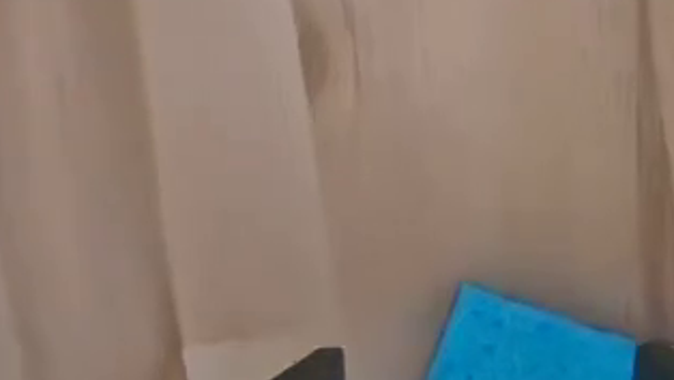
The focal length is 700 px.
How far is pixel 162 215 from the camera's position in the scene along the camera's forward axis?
202 millimetres

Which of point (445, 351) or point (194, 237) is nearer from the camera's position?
point (445, 351)

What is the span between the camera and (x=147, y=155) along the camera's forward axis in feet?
0.661

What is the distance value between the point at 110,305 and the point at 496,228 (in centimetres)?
11.1

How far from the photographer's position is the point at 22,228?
0.681 feet

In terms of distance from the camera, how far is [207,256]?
0.657 feet

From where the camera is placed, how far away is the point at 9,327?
0.209m

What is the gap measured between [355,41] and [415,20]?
17 millimetres

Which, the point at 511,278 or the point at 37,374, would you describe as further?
the point at 37,374

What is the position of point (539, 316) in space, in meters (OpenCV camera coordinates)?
(0.052, 0.032, 0.173)

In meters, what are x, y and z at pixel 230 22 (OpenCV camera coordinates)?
(-0.027, -0.044, 0.197)

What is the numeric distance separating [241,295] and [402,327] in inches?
1.81

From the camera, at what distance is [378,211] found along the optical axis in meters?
0.193

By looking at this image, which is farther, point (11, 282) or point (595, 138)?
point (11, 282)

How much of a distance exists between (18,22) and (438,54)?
11.4cm

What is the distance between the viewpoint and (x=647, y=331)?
0.183 m

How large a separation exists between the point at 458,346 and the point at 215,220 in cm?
7.6

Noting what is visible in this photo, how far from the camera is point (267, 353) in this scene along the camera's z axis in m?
0.199

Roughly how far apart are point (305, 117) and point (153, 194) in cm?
4.8

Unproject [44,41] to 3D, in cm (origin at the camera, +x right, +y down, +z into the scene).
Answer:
(-7.8, -3.9, 20.4)

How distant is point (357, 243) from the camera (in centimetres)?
19.4
